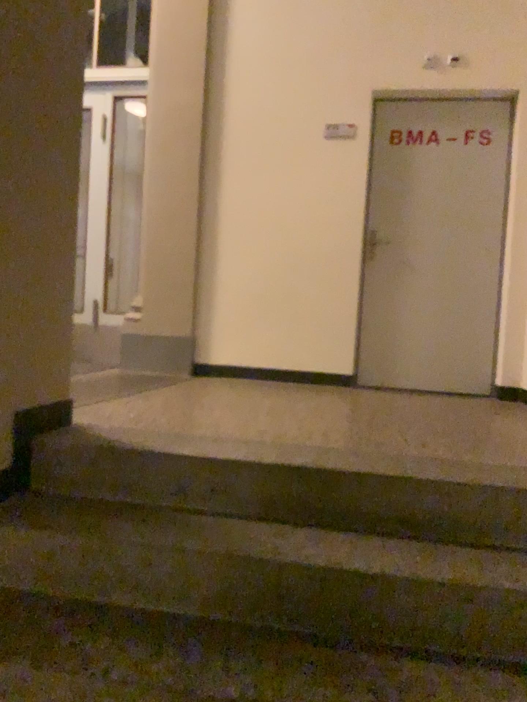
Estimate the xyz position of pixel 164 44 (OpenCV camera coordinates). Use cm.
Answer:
(-68, -209, 411)

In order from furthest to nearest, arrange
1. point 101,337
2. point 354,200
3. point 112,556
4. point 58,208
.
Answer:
point 101,337, point 354,200, point 58,208, point 112,556

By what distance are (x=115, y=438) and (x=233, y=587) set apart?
0.68 m

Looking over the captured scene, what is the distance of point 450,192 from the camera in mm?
4035

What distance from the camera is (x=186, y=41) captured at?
413cm

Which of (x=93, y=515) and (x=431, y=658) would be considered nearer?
(x=431, y=658)

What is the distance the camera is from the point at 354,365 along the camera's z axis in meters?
4.12

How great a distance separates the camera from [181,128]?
4.14 metres

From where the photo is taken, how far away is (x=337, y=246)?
13.4 ft

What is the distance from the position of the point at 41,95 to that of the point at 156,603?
57.5 inches

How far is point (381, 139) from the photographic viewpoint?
4113 millimetres

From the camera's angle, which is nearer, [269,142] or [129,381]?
[129,381]

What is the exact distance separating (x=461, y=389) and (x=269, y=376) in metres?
1.32

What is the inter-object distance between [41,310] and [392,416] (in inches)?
61.2

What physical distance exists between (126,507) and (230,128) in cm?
322

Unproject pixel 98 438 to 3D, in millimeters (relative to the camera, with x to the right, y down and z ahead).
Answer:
(-517, 302, 1869)

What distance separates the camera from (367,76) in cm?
400

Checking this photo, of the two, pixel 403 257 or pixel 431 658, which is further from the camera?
pixel 403 257

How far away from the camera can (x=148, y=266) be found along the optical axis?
420 centimetres

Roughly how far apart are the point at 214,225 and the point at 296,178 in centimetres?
66

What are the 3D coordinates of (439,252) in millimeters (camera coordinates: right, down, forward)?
(1212, -625, 4055)

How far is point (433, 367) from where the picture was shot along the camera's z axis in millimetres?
4070

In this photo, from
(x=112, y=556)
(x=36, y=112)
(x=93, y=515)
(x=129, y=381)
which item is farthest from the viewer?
(x=129, y=381)
